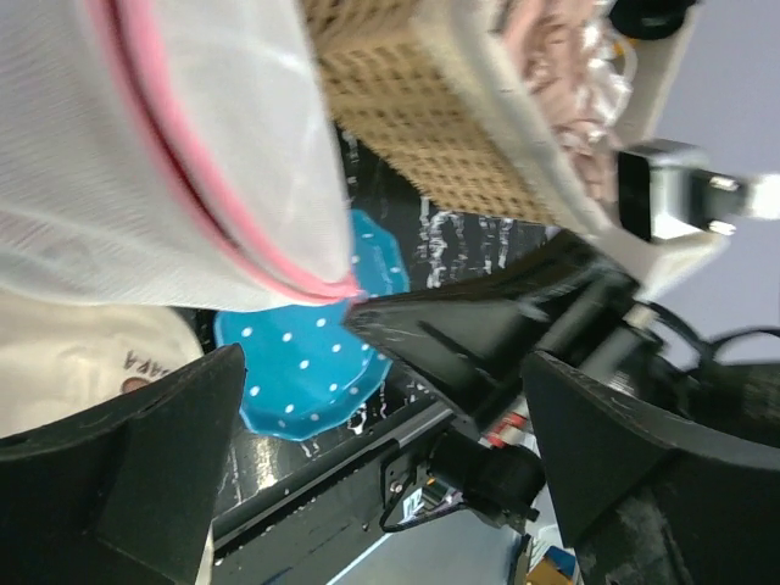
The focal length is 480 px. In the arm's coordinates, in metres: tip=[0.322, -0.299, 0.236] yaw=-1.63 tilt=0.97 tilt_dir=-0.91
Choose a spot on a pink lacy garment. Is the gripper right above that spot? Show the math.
Pink lacy garment: pixel (545, 29)
Spot straight below the gripper: (222, 295)
Gap right in the picture ~ 0.216 m
Gap up in the picture ~ 0.141 m
Picture right, in the arm's axes = (cos(yaw), sin(yaw)) = (cos(-1.63), sin(-1.63)) = (-0.059, -0.998)
Picture up, in the arm's axes = (-sin(yaw), cos(yaw)) = (0.998, -0.059)
Move = gap right * picture right + gap up * picture up = 0.216 * (-0.059, -0.998) + 0.141 * (0.998, -0.059) = (0.128, -0.224) m
New position = tip + move = (0.322, -0.299) + (0.128, -0.224) = (0.450, -0.523) m
Length of the move = sqrt(0.128**2 + (-0.224)**2) = 0.258 m
Lined up (within 0.02 m)? 0.258 >= 0.02, so no
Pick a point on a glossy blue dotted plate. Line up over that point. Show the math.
Glossy blue dotted plate: pixel (312, 372)
Spot straight below the gripper: (222, 295)
Gap right in the picture ~ 0.134 m
Gap up in the picture ~ -0.120 m
Picture right, in the arm's axes = (cos(yaw), sin(yaw)) = (cos(-1.63), sin(-1.63)) = (-0.059, -0.998)
Picture up, in the arm's axes = (-sin(yaw), cos(yaw)) = (0.998, -0.059)
Move = gap right * picture right + gap up * picture up = 0.134 * (-0.059, -0.998) + (-0.120) * (0.998, -0.059) = (-0.128, -0.127) m
New position = tip + move = (0.322, -0.299) + (-0.128, -0.127) = (0.194, -0.426) m
Length of the move = sqrt((-0.128)**2 + (-0.127)**2) = 0.180 m
Lined up to begin with (within 0.02 m)? 0.180 >= 0.02, so no
